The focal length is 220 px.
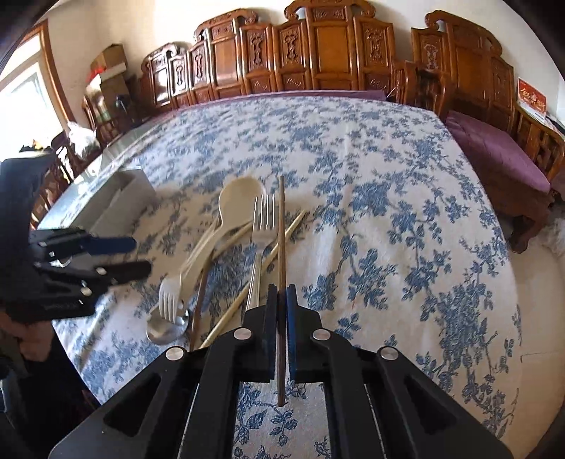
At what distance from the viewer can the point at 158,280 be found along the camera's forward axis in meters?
0.213

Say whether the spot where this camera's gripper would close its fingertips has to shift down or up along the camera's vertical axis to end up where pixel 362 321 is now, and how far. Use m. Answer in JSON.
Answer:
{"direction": "down", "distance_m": 0.030}

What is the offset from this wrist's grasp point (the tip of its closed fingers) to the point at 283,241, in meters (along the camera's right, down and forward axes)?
(0.001, -0.034, 0.021)

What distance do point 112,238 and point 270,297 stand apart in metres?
0.179

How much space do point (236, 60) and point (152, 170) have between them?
1195 mm

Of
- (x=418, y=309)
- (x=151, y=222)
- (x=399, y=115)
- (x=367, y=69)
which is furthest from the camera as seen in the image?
(x=367, y=69)

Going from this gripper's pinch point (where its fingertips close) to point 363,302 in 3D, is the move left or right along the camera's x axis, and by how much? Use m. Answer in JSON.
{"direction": "right", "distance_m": 0.067}

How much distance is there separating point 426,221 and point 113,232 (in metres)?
0.416

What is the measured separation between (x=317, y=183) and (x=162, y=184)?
277 mm

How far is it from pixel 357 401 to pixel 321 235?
18.0 cm

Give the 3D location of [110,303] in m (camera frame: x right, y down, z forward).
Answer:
(-0.211, 0.080, 0.199)

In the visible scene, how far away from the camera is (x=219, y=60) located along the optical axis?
1070 millimetres

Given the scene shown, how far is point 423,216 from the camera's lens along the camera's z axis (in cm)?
21.2

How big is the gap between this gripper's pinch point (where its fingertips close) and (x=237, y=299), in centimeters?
6.8

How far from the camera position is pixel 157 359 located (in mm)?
61

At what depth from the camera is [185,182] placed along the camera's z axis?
1.084 feet

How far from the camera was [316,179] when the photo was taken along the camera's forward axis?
278 mm

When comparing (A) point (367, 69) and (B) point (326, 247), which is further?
(A) point (367, 69)

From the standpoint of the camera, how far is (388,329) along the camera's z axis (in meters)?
0.147

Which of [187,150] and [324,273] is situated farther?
[187,150]

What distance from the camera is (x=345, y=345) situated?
72 mm

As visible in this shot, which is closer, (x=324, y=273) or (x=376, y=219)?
(x=324, y=273)

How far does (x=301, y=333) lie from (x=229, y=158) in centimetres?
34.4

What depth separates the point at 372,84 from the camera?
886mm

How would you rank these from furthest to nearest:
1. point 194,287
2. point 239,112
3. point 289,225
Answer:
point 239,112 > point 289,225 > point 194,287

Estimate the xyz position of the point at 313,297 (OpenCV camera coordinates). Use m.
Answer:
(0.027, 0.050, 0.177)

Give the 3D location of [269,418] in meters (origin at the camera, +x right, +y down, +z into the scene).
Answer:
(-0.009, 0.130, 0.117)
